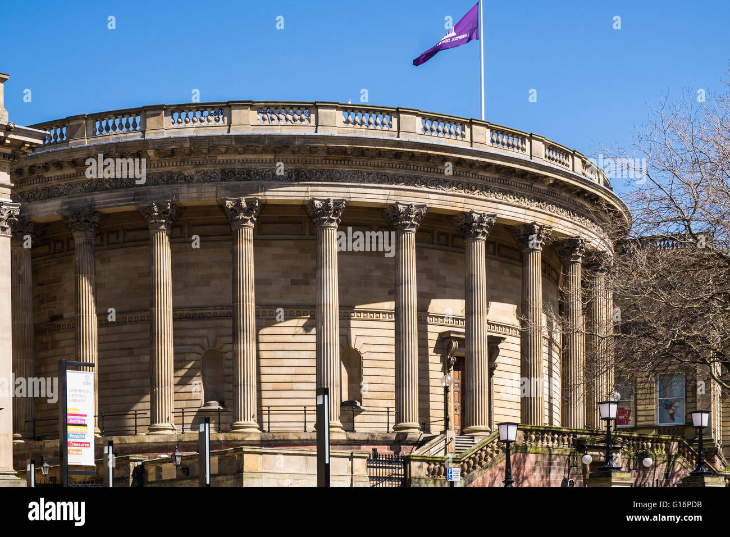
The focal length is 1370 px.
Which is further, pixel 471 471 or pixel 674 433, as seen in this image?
pixel 674 433

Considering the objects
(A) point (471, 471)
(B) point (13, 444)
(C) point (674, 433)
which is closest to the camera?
(A) point (471, 471)

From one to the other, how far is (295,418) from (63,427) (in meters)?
22.9

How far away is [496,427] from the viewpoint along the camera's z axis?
184 ft

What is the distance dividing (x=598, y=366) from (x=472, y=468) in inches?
242

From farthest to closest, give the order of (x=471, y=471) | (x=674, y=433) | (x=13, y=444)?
(x=674, y=433), (x=13, y=444), (x=471, y=471)

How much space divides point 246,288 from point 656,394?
93.4ft

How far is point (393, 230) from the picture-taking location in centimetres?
5466

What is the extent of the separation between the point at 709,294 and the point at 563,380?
2075 cm

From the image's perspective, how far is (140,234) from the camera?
56562mm

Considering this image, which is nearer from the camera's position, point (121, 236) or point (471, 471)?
point (471, 471)

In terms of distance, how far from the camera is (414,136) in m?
54.2

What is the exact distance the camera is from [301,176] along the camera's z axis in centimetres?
5338

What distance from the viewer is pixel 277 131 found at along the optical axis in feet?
175

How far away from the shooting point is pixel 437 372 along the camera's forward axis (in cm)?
5625

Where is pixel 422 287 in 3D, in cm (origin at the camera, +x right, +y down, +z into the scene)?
(238, 78, 5675)

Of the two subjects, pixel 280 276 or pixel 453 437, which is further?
pixel 280 276

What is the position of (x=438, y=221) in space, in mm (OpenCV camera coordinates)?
(3093, -1987, 57406)

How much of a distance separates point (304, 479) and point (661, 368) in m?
13.1

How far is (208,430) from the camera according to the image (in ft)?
128

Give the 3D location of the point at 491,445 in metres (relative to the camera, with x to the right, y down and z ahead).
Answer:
(4.14, 5.79, 44.81)

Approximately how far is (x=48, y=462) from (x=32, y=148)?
51.5 ft

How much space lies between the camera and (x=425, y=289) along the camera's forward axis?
2238 inches
